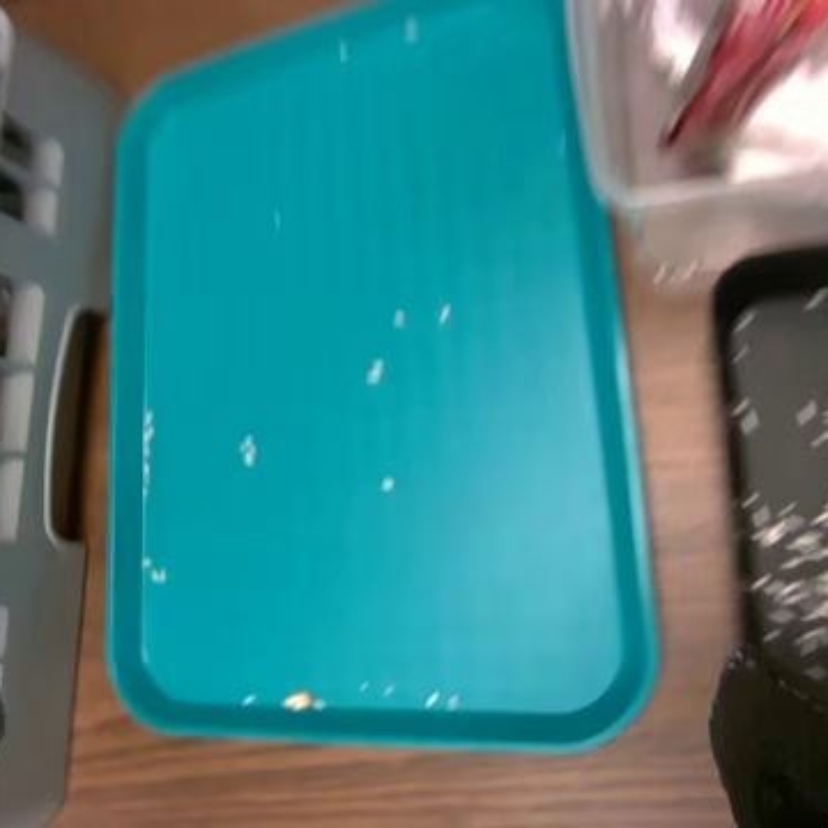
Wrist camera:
Estimate how much forward motion is left before the fingertips draw even with the black tray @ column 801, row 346. (in centimetres) Number only.

24.0

In which lateral direction, left or right, does the black tray sit relative to the gripper?

right

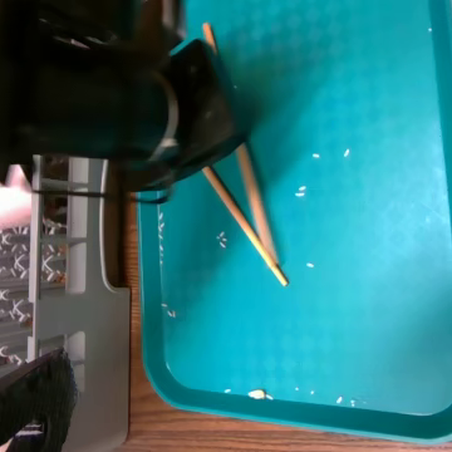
Estimate how much forward motion is left before the fingertips draw even with the chopstick @ column 244, row 161. (in centimetres) Number only.

28.6

In which lateral direction, left or right, does the chopstick @ column 244, row 161 sit relative to the gripper?

left

